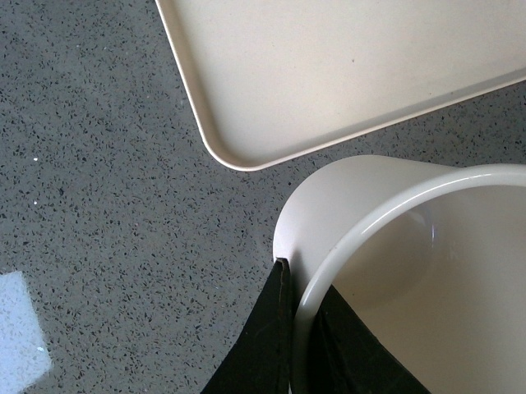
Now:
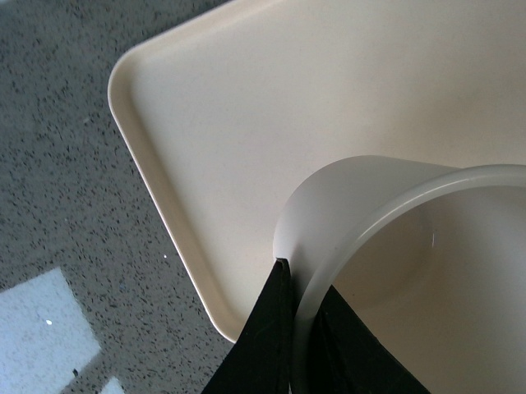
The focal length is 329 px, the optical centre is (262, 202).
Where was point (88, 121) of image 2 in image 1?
out of view
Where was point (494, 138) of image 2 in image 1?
[462, 19]
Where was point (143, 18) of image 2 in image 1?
out of view
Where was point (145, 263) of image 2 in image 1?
[147, 89]
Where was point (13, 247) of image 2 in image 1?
[23, 62]
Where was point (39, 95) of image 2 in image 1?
out of view
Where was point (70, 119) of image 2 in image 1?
out of view
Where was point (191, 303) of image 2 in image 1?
[186, 130]
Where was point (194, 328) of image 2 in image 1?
[185, 154]
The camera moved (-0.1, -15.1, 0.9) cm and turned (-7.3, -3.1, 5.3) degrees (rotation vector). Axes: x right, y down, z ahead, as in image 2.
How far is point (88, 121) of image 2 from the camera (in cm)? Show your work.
Same point in image 1: out of view, so can't triangulate
Depth by eye ≈ 22.7 cm
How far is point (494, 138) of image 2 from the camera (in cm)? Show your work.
Same point in image 1: (462, 19)
Lens distortion: small
Corrected for the turn = (462, 19) rotated by (7.3, 3.1, -5.3) degrees = (485, -70)
Parallax in y = -70 - 138 = -208 px
Pixels from centre = -70 - 202 = -272 px
Depth = (focal length · move down - pixels from centre · move ahead) / parallax = (329 · (-15.1) - (-272) · 0.9) / (-208) = (-4967.9 - (-244.8)) / (-208) = -4723.1 / (-208) = 22.7 cm
